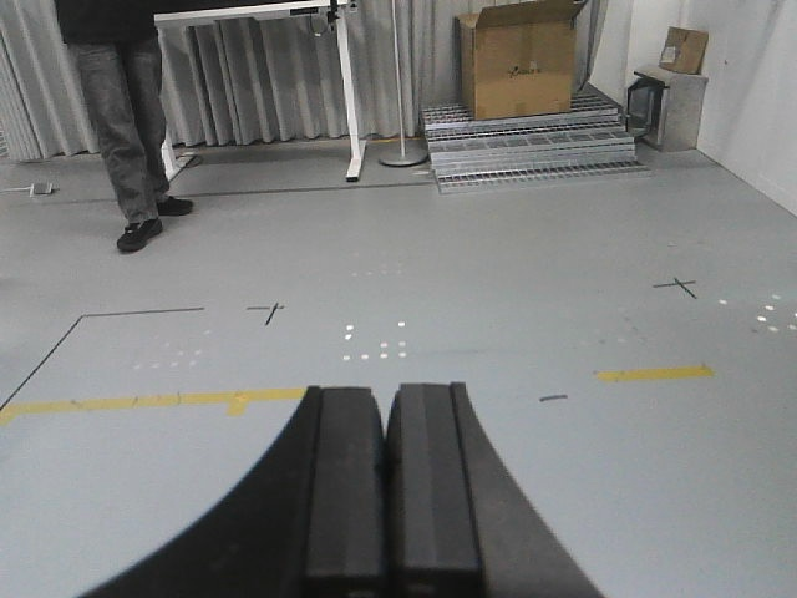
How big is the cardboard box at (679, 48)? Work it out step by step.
Actual size ≈ 18.5 cm
Edge pixels: (665, 45), (702, 55)
Apparent size = √((702 - 665)² + (55 - 45)²) = 38 px
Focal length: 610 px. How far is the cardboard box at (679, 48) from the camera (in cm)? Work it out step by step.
Distance from the camera = focal length × actual size / apparent size = 610 × 18.5 / 38 = 297.0 cm
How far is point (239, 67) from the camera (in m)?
3.508
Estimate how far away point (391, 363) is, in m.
1.669
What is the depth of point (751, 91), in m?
2.564
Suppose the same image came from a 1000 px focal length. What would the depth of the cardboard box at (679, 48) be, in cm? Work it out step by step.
Distance from the camera = focal length × actual size / apparent size = 1000 × 18.5 / 38 = 486.8 cm
